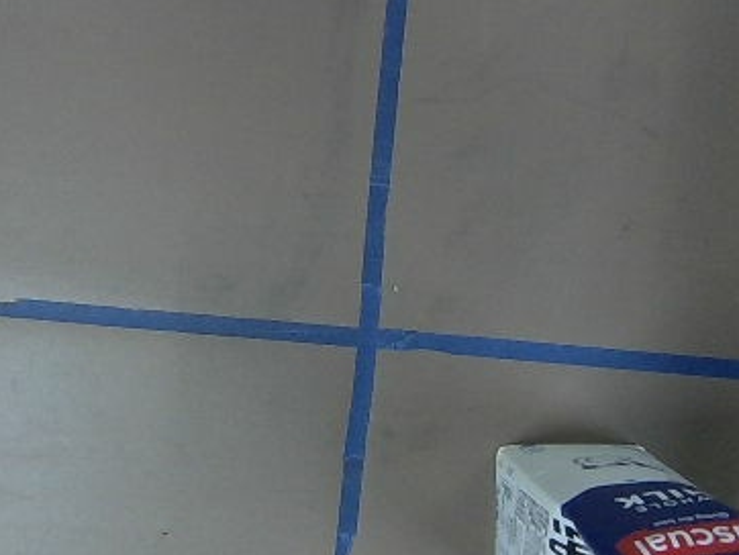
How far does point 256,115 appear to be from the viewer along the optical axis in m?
0.467

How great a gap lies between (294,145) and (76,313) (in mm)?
137

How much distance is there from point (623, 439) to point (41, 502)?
299 mm

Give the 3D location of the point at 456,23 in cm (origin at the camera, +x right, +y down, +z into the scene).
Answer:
(4.2, -12.4, 47.0)

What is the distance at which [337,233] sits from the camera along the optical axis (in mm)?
473

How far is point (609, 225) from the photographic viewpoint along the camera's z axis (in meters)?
0.482

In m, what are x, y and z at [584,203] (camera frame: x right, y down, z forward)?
(0.107, -0.037, 0.480)

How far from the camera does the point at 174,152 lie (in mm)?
465

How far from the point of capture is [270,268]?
0.472 m

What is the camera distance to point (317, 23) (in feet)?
1.528

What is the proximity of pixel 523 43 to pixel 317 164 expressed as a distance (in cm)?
11.7

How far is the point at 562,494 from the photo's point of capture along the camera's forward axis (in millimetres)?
389

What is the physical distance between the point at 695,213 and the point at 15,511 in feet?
1.229

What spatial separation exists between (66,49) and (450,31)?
0.613 ft

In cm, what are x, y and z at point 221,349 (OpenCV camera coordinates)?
(-7.4, 3.6, 47.4)

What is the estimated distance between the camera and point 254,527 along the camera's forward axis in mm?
481

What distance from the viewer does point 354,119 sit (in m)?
0.470

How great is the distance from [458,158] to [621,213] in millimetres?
86
